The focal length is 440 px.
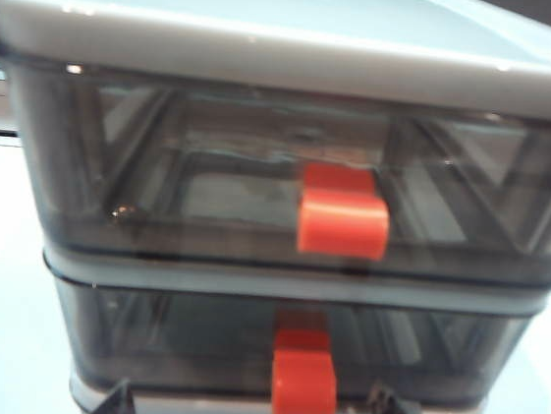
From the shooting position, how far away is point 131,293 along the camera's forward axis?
0.112 m

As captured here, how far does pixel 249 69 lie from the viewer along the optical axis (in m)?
0.081

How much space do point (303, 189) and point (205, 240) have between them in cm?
2.6

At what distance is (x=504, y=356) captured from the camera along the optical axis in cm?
12.5

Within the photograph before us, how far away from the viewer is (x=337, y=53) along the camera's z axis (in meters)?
0.080

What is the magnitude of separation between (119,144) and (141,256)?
27 millimetres

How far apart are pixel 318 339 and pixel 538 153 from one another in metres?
0.070

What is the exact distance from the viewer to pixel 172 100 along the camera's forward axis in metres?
0.086

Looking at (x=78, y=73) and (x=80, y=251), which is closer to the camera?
(x=78, y=73)

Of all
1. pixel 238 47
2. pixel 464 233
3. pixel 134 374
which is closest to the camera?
pixel 238 47

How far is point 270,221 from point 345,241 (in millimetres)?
23

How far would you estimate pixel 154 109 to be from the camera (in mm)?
88

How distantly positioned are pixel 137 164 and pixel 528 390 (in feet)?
0.729

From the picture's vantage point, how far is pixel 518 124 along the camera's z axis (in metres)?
0.086

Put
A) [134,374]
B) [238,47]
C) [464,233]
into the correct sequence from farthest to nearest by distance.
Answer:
[134,374] → [464,233] → [238,47]

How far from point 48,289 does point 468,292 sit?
0.218 meters

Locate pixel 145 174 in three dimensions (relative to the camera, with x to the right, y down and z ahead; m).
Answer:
(-0.027, -0.007, 0.096)

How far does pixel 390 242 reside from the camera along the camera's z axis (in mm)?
101

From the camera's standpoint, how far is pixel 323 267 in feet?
0.346

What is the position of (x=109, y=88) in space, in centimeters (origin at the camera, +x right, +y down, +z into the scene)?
(-3.1, -2.2, 8.5)

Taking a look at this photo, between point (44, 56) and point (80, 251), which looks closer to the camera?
point (44, 56)

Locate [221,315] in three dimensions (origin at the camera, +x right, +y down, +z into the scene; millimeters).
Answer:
(-14, 28, 116)
